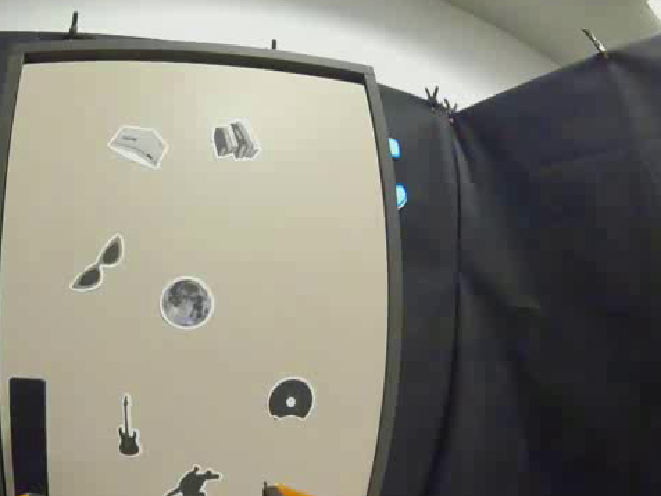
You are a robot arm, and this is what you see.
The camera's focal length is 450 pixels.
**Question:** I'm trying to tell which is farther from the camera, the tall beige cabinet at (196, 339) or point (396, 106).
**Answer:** Point (396, 106).

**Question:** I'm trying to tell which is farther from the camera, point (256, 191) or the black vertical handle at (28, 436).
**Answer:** Point (256, 191).

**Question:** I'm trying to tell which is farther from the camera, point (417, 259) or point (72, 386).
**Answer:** Point (417, 259).

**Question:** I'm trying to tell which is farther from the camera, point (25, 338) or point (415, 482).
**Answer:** Point (415, 482).

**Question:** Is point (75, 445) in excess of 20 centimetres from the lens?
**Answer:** Yes.

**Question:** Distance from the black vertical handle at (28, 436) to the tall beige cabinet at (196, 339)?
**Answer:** 16.4 centimetres.

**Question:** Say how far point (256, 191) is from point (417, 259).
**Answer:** 89.2 centimetres.

